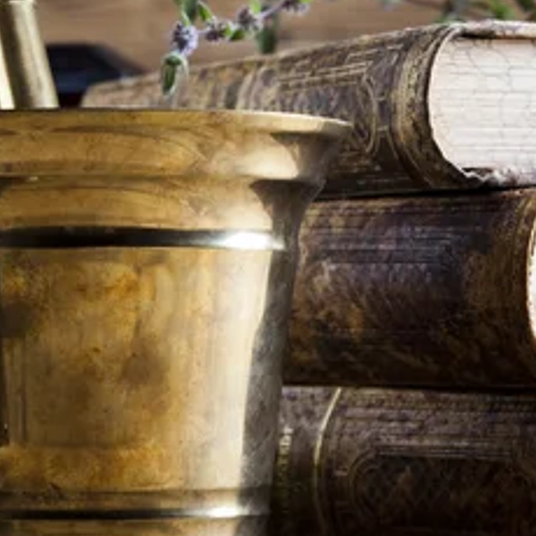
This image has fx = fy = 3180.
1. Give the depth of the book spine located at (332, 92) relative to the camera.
Approximately 0.815 metres
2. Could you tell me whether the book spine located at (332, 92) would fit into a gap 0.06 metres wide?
Yes
